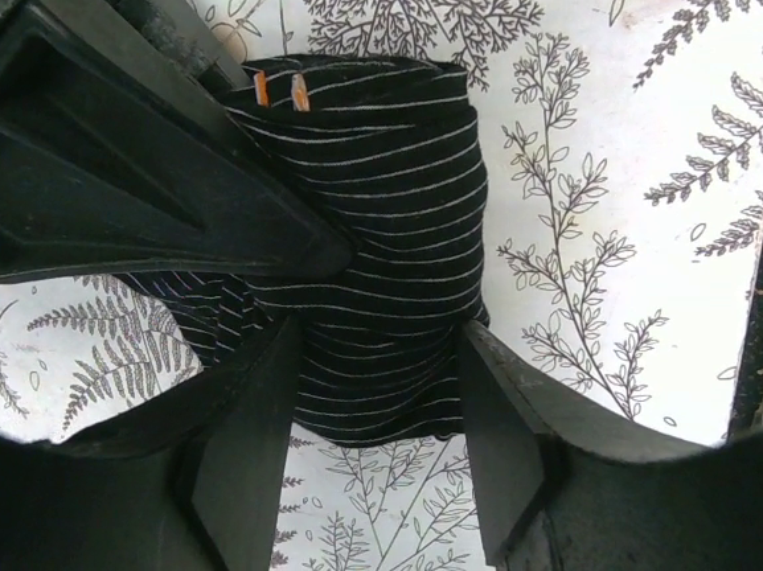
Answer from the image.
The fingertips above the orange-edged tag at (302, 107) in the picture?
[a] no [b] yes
a
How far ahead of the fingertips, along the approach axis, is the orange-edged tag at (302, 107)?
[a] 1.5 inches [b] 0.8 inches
b
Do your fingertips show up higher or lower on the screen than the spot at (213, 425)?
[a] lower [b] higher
b
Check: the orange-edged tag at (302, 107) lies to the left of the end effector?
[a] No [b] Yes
b
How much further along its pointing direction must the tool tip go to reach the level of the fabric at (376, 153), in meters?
0.012 meters
